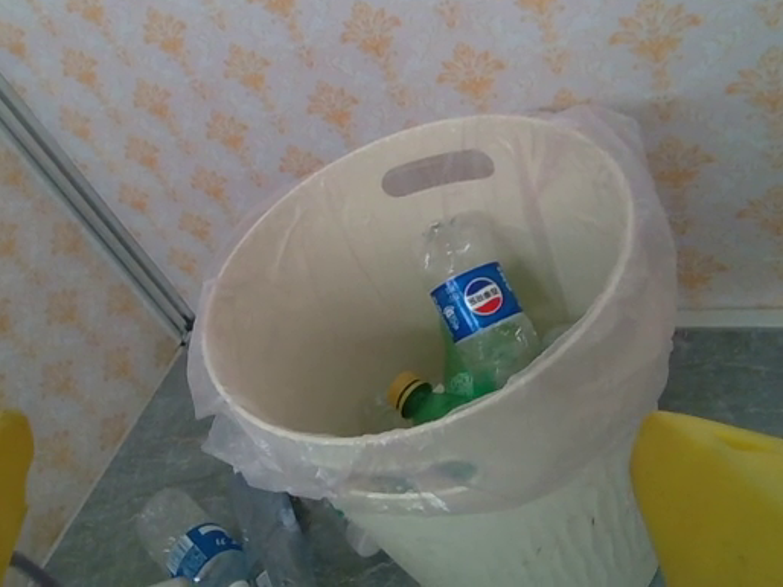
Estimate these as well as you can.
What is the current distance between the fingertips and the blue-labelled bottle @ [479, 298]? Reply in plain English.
My estimate: 34.9cm.
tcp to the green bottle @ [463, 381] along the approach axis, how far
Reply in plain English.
The green bottle @ [463, 381] is 28.1cm ahead.
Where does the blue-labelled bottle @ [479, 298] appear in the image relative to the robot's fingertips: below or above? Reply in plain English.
The blue-labelled bottle @ [479, 298] appears above the robot's fingertips in the image.
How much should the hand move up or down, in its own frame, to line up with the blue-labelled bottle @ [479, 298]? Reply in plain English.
Move 16.6cm down.
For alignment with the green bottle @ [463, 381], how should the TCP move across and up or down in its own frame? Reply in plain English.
Shift 9.9cm right and 23.7cm down.
